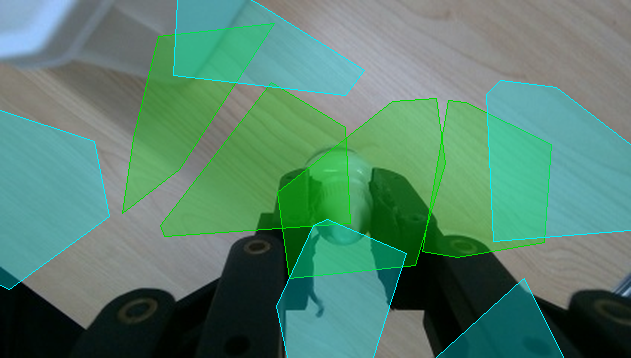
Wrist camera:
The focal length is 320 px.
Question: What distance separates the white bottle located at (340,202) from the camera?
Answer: 97 millimeters

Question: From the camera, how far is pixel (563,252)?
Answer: 228 millimeters

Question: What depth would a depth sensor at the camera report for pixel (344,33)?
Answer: 215 millimeters

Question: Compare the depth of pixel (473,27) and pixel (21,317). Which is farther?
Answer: Pixel (21,317)

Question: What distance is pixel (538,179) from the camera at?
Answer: 221 millimeters

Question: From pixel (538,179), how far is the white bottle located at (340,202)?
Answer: 193 millimeters

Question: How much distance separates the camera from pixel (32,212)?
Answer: 248 millimeters

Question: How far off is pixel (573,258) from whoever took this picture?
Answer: 228 millimeters

